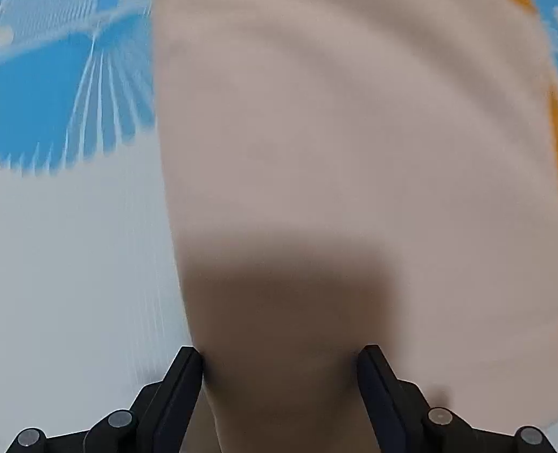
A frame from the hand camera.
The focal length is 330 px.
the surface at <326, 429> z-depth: 10.7 cm
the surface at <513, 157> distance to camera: 14.2 cm
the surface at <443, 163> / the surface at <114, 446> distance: 15.4 cm
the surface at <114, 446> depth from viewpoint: 5.7 cm
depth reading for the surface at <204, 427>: 13.9 cm
